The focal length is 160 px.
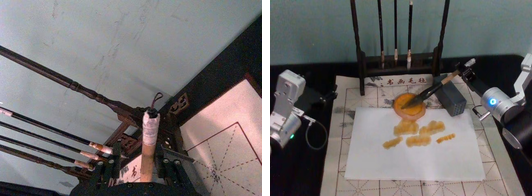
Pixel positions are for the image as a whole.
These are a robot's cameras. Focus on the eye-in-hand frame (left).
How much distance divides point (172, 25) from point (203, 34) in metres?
0.058

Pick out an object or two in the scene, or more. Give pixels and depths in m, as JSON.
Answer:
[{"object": "handle", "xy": [149, 143], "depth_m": 0.145}]

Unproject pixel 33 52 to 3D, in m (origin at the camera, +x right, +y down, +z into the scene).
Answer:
(-0.194, -0.092, 0.321)

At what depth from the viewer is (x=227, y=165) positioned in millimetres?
195

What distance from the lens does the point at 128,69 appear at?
0.339m

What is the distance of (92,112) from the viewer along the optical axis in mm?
436

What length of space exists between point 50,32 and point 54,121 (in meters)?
0.266

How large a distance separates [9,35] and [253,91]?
41.0 cm

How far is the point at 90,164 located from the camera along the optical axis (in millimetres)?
351

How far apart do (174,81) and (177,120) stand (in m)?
0.089

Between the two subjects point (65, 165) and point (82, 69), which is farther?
point (65, 165)

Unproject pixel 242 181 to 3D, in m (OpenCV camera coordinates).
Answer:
(0.123, 0.091, 0.174)

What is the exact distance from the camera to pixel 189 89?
333 mm

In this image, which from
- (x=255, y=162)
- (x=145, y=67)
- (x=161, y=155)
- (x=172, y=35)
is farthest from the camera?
(x=145, y=67)

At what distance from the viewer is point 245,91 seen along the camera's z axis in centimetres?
21.5

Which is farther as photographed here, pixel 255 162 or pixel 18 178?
pixel 18 178

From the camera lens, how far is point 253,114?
0.194 meters

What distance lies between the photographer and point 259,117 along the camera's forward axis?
0.610ft
